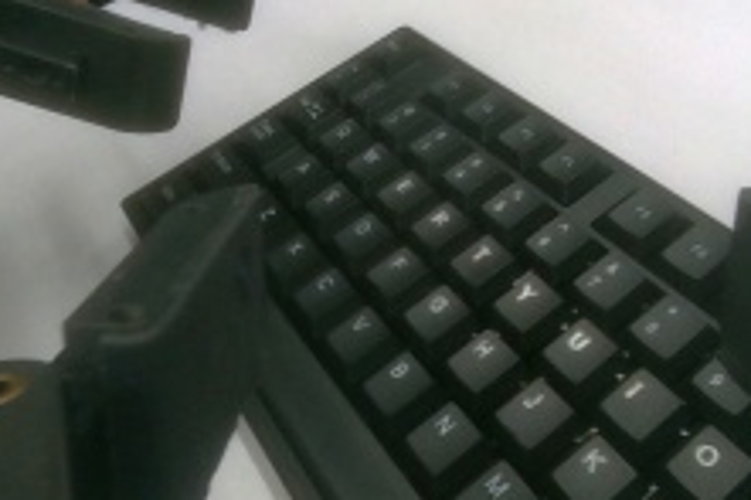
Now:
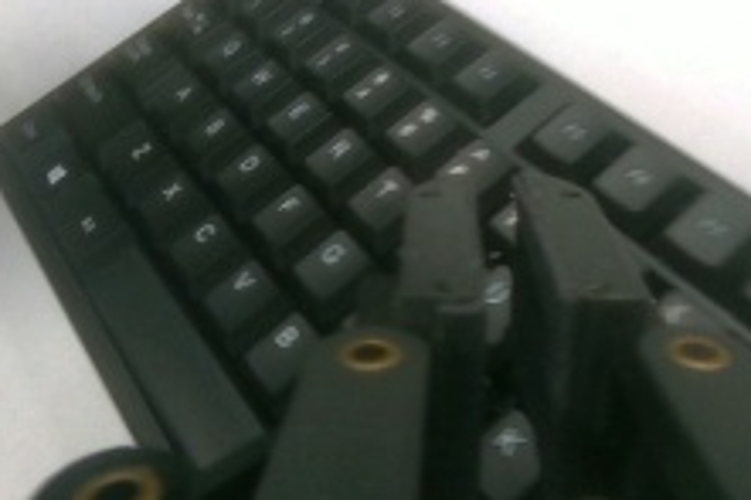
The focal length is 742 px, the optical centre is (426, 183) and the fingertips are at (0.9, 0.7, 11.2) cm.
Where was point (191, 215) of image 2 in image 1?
[312, 269]
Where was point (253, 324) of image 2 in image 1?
[368, 360]
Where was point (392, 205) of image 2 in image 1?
[487, 268]
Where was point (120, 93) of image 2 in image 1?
[247, 165]
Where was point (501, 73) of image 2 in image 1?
[578, 161]
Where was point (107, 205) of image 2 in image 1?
[238, 257]
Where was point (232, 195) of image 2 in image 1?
[348, 253]
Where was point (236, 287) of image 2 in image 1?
[353, 328]
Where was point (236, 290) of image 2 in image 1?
[353, 331]
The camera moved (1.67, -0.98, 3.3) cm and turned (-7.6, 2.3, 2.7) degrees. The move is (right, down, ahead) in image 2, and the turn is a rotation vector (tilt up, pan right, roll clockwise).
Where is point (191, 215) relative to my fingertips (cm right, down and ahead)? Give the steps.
Match in image 1: (312, 269)
Lens distortion: small
Corrected for the turn = (312, 269) rotated by (7.6, -2.3, -2.7) degrees = (284, 176)
Disparity in x = 284 − 191 = 93 px
Pixels from centre = 284 − 426 = -142 px
Depth = (focal length × move right − pixels from centre × move ahead) ÷ disparity = (742 × 1.67 − (-142) × 3.3) ÷ 93 = (1239.14 − (-468.6)) ÷ 93 = 1707.74 ÷ 93 = 18.4 cm
Right of the camera = (x − centre x) × depth ÷ focal length = (191 − 426) × 18.4 ÷ 742 = -5.8 cm
Down from the camera = (y − centre y) × depth ÷ focal length = (215 − 183) × 18.4 ÷ 742 = 0.8 cm
From the fingertips = (right, down, depth) − fingertips = (-5.8, 0.8, 18.4) − (0.9, 0.7, 11.2) = (-6.7, 0.1, 7.2) cm
Between the fingers? no
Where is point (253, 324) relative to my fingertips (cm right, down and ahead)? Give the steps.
Match in image 1: (368, 360)
Lens distortion: small
Corrected for the turn = (368, 360) rotated by (7.6, -2.3, -2.7) degrees = (346, 262)
Disparity in x = 346 − 253 = 93 px
Pixels from centre = 346 − 426 = -80 px
Depth = (focal length × move right − pixels from centre × move ahead) ÷ disparity = (742 × 1.67 − (-80) × 3.3) ÷ 93 = (1239.14 − (-264)) ÷ 93 = 1503.14 ÷ 93 = 16.2 cm
Right of the camera = (x − centre x) × depth ÷ focal length = (253 − 426) × 16.2 ÷ 742 = -3.8 cm
Down from the camera = (y − centre y) × depth ÷ focal length = (324 − 183) × 16.2 ÷ 742 = 3.1 cm
From the fingertips = (right, down, depth) − fingertips = (-3.8, 3.1, 16.2) − (0.9, 0.7, 11.2) = (-4.7, 2.4, 5.0) cm
Between the fingers? no
